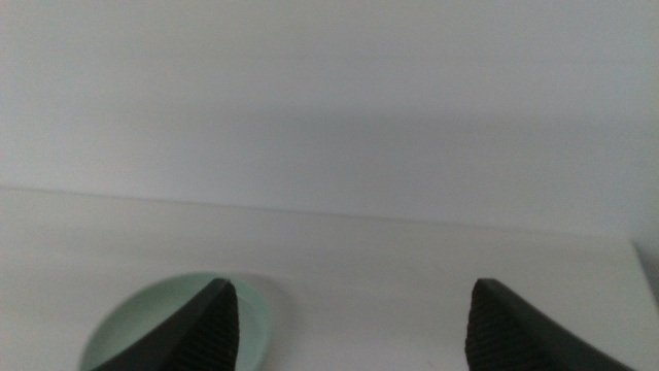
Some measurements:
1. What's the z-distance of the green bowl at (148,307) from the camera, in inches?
20.7
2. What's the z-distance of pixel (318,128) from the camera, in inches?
23.6
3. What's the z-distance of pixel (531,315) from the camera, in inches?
3.8
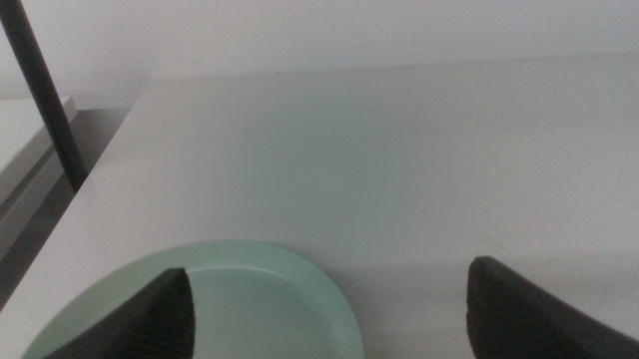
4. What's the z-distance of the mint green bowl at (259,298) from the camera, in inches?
11.6
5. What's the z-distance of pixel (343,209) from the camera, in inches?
14.7
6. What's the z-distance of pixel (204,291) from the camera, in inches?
11.9
